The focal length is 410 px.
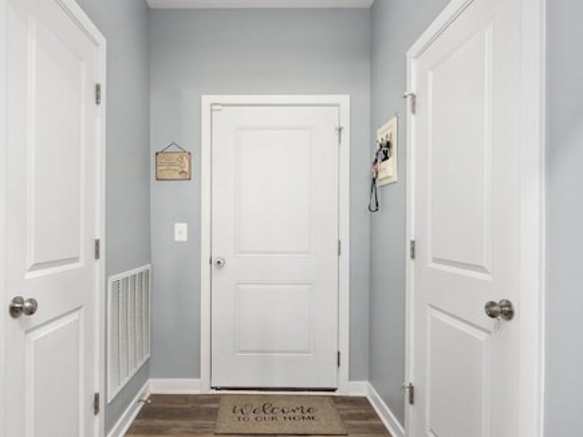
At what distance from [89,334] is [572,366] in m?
1.72

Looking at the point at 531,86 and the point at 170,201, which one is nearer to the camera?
the point at 531,86

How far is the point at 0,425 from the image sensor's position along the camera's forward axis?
3.51 feet

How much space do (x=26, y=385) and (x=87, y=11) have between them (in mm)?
1532

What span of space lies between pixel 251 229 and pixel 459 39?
1629 millimetres

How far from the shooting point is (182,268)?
2.74m

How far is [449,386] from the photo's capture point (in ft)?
5.59

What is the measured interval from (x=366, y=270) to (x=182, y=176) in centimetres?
140

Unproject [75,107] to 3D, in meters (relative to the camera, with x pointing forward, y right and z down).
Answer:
(1.61, -0.88, -0.45)

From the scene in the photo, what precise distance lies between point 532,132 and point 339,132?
1702 millimetres

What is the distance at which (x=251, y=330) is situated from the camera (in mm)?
2775

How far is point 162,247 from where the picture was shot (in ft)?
8.96

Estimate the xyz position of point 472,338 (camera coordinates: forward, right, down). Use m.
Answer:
(1.54, 0.65, 0.44)

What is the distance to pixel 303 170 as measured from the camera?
2815 millimetres

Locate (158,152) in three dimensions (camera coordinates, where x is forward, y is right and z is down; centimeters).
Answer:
(274, -91, -45)

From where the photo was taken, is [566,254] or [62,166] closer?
[566,254]

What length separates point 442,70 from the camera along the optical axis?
5.96 feet

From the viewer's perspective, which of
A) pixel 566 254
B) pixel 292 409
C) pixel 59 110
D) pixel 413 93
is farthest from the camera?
pixel 292 409

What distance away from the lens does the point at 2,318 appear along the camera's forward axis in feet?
3.50

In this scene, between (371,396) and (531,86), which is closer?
(531,86)

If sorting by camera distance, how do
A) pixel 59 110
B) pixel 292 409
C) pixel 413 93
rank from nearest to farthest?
pixel 59 110, pixel 413 93, pixel 292 409

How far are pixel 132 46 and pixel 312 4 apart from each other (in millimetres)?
1231

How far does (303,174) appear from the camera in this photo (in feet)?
9.23
